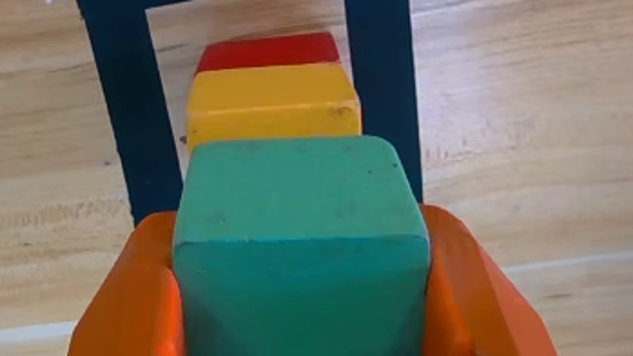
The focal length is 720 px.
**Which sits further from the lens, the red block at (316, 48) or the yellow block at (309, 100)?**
the red block

